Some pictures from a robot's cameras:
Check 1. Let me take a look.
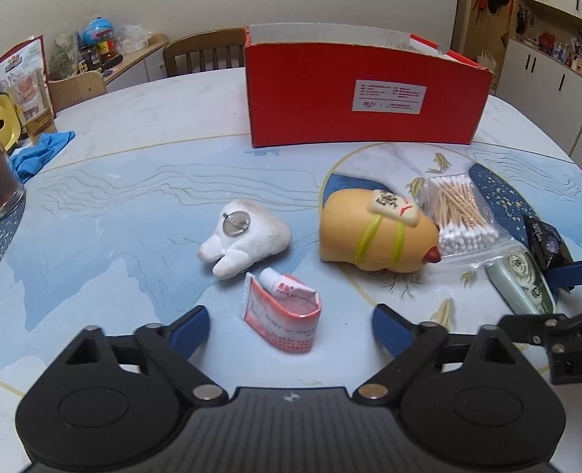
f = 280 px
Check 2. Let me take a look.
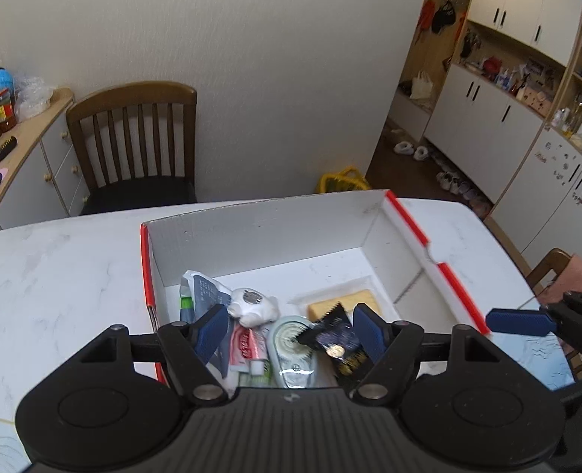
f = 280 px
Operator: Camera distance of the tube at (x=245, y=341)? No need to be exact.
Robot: I'd say 10 in.
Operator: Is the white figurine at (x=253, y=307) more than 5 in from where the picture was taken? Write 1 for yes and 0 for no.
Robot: 1
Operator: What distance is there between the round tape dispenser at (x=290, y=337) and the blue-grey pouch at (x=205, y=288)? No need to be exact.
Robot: Close to 4 in.
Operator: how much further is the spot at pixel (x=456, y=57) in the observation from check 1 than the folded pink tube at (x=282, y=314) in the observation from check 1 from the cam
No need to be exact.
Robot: Close to 6 in.
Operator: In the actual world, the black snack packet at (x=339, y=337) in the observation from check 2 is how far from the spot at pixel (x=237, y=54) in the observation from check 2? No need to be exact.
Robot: About 37 in, straight-line.
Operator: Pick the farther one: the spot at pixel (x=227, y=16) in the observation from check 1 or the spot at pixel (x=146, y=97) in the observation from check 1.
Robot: That would be the spot at pixel (x=227, y=16) in the observation from check 1.
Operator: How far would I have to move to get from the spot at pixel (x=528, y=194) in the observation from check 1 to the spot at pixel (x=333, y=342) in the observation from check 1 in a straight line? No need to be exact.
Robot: 12 in
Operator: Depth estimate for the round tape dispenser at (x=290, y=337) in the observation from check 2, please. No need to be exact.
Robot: 10 in, roughly.
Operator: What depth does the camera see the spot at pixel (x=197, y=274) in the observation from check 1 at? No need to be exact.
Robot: That's 7 in.
